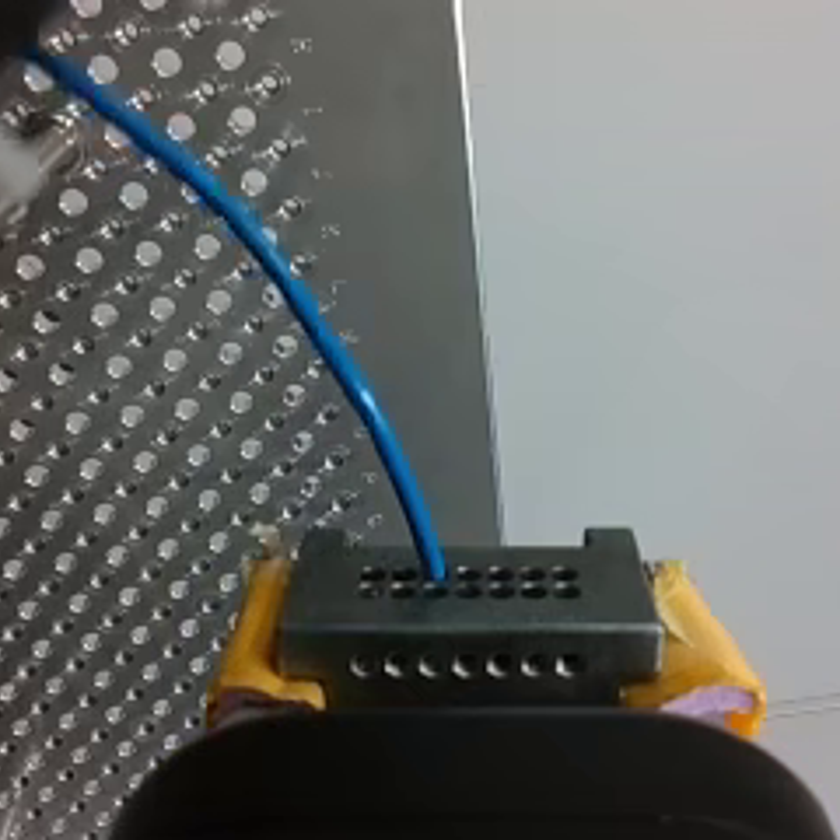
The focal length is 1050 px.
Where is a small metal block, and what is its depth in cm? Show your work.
Pixel: (533, 631)
Endpoints: (281, 621), (655, 616)
Size in pixels = √((655 − 281)² + (621 − 616)²) = 374 px
Real size ≈ 4.4 cm
Depth = focal length × real size / size in pixels = 1050 × 4.4 / 374 = 12.4 cm
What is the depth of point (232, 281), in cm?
36.9
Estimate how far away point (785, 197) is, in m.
0.958
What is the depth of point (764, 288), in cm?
100.1
